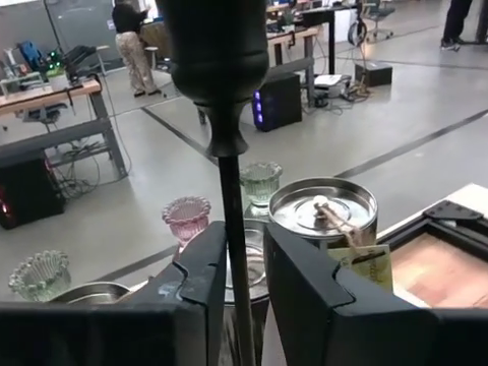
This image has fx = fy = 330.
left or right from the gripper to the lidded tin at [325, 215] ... right
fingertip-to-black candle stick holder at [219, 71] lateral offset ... 0.9 cm to the left
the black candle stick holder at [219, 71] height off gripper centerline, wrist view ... 5.4 cm up
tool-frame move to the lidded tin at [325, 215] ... 6.9 cm to the right / 4.5 cm down / 11.7 cm forward
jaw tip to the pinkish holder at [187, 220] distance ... 15.2 cm
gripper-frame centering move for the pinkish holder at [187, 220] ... 3.2 cm to the left / 5.8 cm down
